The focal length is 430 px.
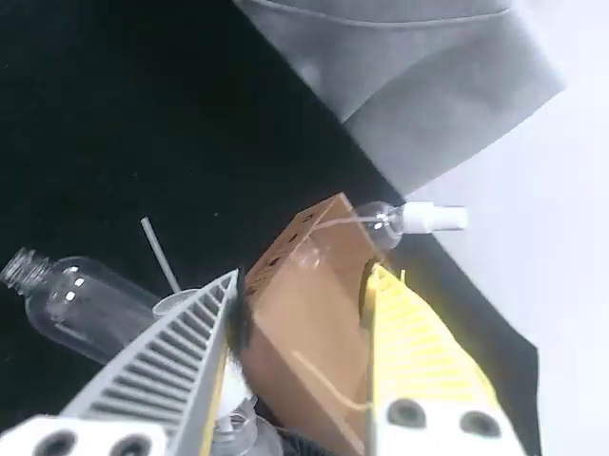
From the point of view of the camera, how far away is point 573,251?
661 millimetres

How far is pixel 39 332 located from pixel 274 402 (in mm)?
153

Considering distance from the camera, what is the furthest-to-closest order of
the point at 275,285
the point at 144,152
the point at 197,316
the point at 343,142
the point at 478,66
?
1. the point at 343,142
2. the point at 478,66
3. the point at 275,285
4. the point at 144,152
5. the point at 197,316

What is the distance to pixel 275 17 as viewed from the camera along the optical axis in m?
0.409

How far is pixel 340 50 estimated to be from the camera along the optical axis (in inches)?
16.23

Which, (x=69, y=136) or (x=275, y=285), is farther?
(x=275, y=285)

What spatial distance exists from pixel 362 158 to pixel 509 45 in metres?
0.185

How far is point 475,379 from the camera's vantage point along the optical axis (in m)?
0.086

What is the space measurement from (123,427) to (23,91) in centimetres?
25.3

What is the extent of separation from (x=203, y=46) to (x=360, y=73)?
0.503 ft

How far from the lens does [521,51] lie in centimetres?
39.2

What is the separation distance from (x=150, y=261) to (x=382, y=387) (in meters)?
0.221

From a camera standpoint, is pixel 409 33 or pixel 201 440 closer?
pixel 201 440

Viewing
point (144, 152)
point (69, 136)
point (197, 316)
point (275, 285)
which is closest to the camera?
point (197, 316)

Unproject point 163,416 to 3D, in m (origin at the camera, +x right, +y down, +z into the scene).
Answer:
(-0.024, 0.036, 0.080)

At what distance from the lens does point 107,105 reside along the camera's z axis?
29.1 cm

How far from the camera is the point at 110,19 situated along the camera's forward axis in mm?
316

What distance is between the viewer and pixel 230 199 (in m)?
0.341

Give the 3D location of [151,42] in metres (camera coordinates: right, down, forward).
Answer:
(-0.111, -0.139, 0.336)

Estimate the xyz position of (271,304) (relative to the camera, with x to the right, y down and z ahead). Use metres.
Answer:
(-0.018, 0.063, 0.334)

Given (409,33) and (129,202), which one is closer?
(129,202)

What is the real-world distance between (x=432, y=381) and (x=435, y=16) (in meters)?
0.347

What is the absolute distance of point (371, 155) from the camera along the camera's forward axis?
522 mm
